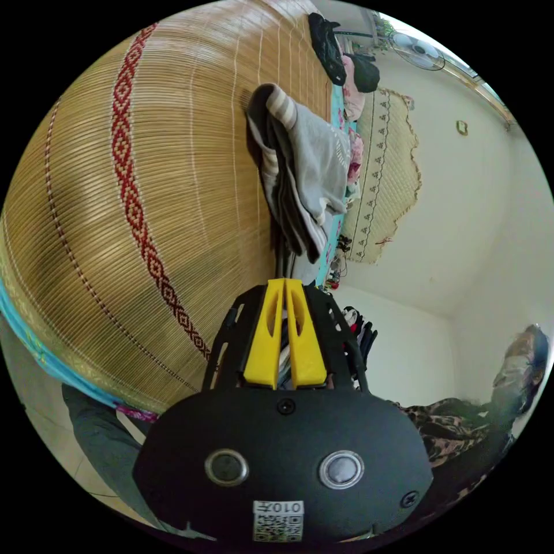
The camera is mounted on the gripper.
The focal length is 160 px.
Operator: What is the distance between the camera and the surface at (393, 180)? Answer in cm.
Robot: Its depth is about 97 cm.
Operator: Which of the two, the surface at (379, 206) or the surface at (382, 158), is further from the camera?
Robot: Farther: the surface at (379, 206)
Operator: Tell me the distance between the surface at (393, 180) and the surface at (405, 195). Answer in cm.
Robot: 17 cm
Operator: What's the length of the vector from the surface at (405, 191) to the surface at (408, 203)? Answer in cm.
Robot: About 12 cm, straight-line.
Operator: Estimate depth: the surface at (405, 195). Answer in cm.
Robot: Roughly 100 cm from the viewpoint.
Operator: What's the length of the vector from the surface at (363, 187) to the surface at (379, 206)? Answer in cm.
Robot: Around 22 cm.
